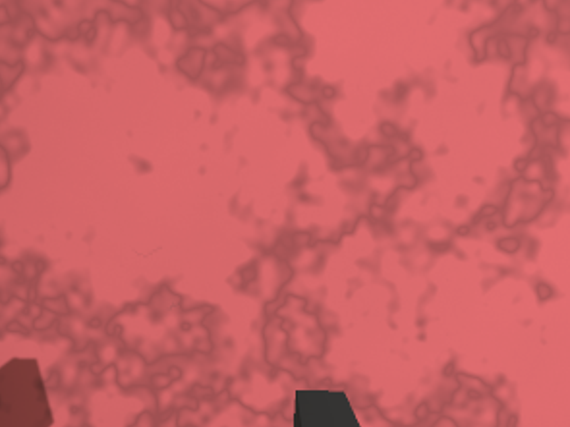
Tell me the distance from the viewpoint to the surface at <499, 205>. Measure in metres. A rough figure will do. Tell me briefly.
Roughly 0.18 m.
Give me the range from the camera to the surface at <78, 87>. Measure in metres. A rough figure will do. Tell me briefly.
I'd estimate 0.17 m.
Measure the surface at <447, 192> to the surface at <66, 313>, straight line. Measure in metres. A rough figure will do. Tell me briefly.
I get 0.11 m.
